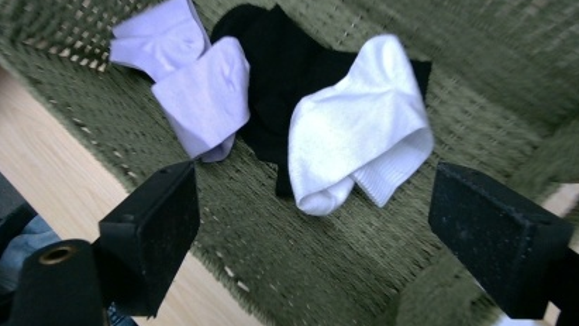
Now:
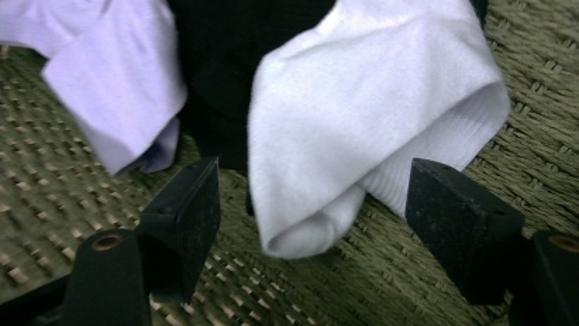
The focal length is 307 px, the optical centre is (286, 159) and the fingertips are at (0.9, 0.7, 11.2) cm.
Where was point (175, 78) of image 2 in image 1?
[246, 103]
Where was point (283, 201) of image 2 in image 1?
[308, 180]
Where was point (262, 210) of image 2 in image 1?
[296, 184]
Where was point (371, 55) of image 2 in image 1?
[364, 106]
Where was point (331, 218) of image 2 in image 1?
[333, 195]
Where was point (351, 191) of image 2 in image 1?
[346, 180]
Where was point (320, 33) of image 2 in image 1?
[336, 89]
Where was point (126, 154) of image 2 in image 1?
[203, 145]
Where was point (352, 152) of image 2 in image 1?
[350, 157]
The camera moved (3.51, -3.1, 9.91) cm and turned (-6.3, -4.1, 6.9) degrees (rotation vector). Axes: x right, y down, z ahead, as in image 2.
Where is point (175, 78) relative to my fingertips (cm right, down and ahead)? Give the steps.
In image 1: (246, 103)
Lens distortion: small
Corrected for the turn = (246, 103) rotated by (6.3, 4.1, -6.9) degrees = (259, 72)
Parallax in x = 259 - 175 = 84 px
Pixels from centre = 259 - 286 = -27 px
Depth = (focal length * move right - pixels from centre * move ahead) / parallax = (307 * 3.51 - (-27) * 9.91) / 84 = (1077.57 - (-267.57)) / 84 = 1345.14 / 84 = 16.0 cm
Right of the camera = (x - centre x) * depth / focal length = (175 - 286) * 16.0 / 307 = -5.8 cm
Down from the camera = (y - centre y) * depth / focal length = (78 - 159) * 16.0 / 307 = -4.2 cm
Offset = (right, down, depth) - fingertips = (-5.8, -4.2, 16.0) - (0.9, 0.7, 11.2) = (-6.7, -4.9, 4.8) cm
Would the fingertips close on that exact spot? no
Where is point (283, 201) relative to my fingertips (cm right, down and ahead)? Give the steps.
In image 1: (308, 180)
Lens distortion: small
Corrected for the turn = (308, 180) rotated by (6.3, 4.1, -6.9) degrees = (331, 142)
Parallax in y = 142 - 201 = -59 px
Pixels from centre = 142 - 159 = -17 px
Depth = (focal length * move down - pixels from centre * move ahead) / parallax = (307 * (-3.1) - (-17) * 9.91) / (-59) = (-951.7 - (-168.47)) / (-59) = -783.23 / (-59) = 13.3 cm
Right of the camera = (x - centre x) * depth / focal length = (283 - 286) * 13.3 / 307 = -0.1 cm
Down from the camera = (y - centre y) * depth / focal length = (201 - 159) * 13.3 / 307 = 1.8 cm
Offset = (right, down, depth) - fingertips = (-0.1, 1.8, 13.3) - (0.9, 0.7, 11.2) = (-1.0, 1.1, 2.1) cm
Would the fingertips close on that exact spot? no
